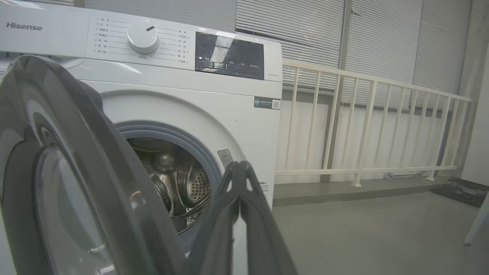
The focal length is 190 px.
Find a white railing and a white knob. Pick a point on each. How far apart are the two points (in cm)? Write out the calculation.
White railing: pixel (450, 103), depth ≈ 156.1 cm
White knob: pixel (143, 37), depth ≈ 32.3 cm
Offset in the image plane ≈ 199.8 cm
Depth offset = 156.1 − 32.3 = 123.8 cm
Total distance = √(offset in the image plane² + depth offset²) = √(199.8² + 123.8²) = 235.0 cm
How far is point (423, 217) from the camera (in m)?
1.189
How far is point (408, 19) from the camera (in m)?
1.276
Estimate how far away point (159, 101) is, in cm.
36.0
